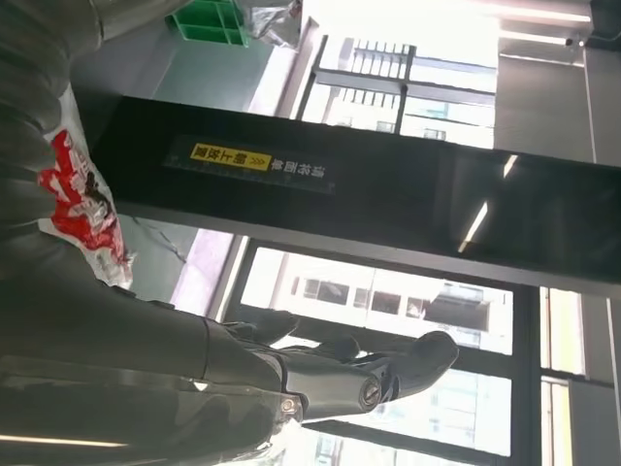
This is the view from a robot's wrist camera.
Input: Depth of pixel [450, 395] from the viewer? In m, please.
Output: 2.46 m.
Input: From the camera's viewpoint, is pixel [363, 281] closer in than pixel [107, 108]? (Y/N)
Output: N.
Input: How far is pixel [148, 89] away from pixel [455, 323]? In m, please.
Output: 2.51 m.
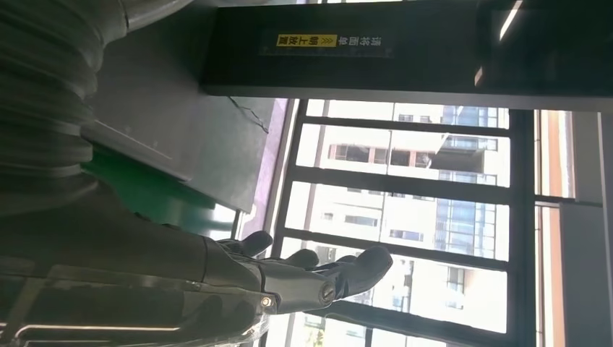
Input: Depth of pixel [517, 36] from the viewer? In m, please.
Output: 0.40 m.
Input: From the camera's viewpoint, is pixel [441, 169] closer in than pixel [424, 45]? (Y/N)
Output: N.
Input: How far is pixel [424, 45] away from pixel [147, 178]? In m, please.
Output: 0.45 m.
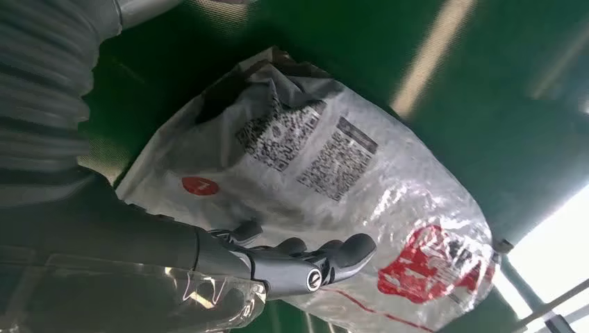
Input: Depth of pixel [494, 24] from the viewer? In m, please.
Output: 0.21 m.
Input: How far is pixel [494, 24] away from pixel [439, 54]? In m, please.
Output: 0.04 m.
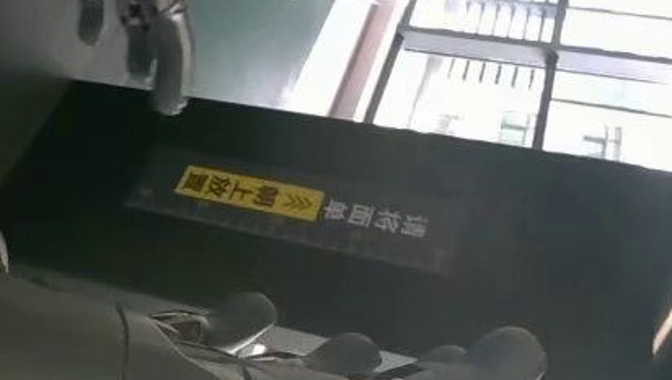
Input: Depth of pixel [416, 43] from the viewer? In m, please.
Output: 3.74 m.
Input: How far is pixel [61, 222] away from pixel [589, 88]? In m, please.
Output: 3.29 m.
